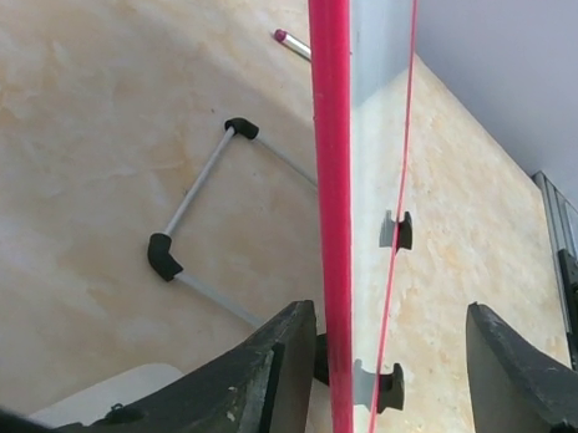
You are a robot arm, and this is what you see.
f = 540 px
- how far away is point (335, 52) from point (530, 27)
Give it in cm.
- 81.8 cm
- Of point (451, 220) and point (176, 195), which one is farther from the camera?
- Point (451, 220)
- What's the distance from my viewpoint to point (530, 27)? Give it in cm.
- 77.9 cm
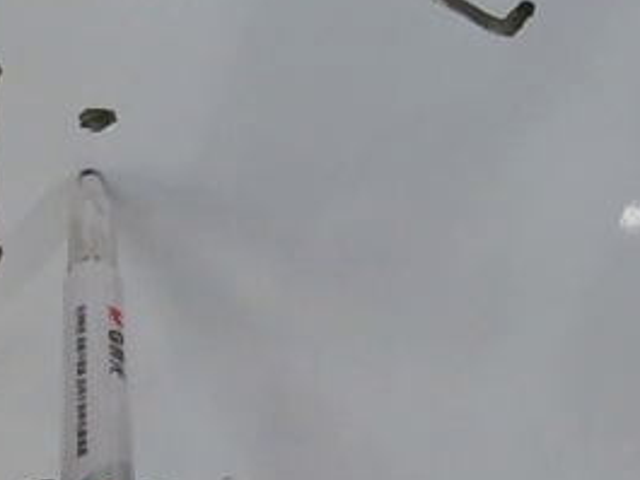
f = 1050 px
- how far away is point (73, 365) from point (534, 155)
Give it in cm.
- 8.7 cm
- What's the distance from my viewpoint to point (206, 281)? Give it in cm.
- 20.5 cm
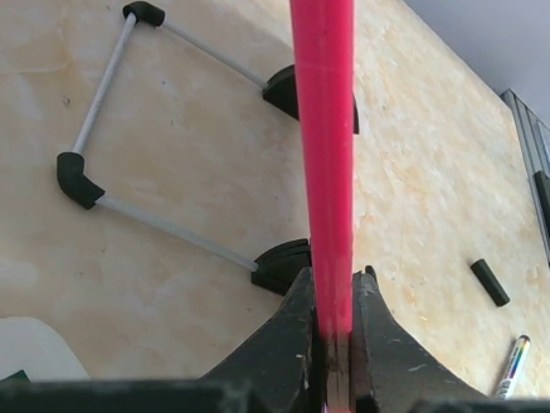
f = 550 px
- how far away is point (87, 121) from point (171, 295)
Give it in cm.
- 9.2 cm
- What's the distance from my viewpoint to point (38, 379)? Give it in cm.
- 19.0 cm
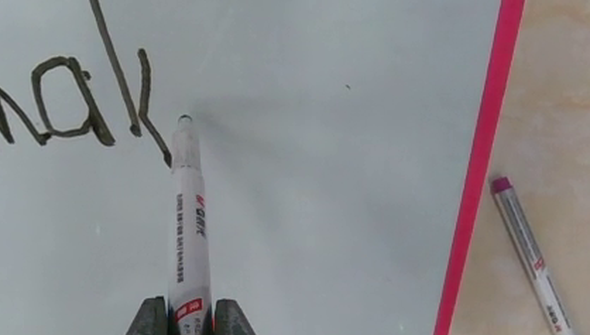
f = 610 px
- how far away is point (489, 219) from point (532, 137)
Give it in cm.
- 5.5 cm
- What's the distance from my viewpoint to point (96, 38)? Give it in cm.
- 18.7 cm
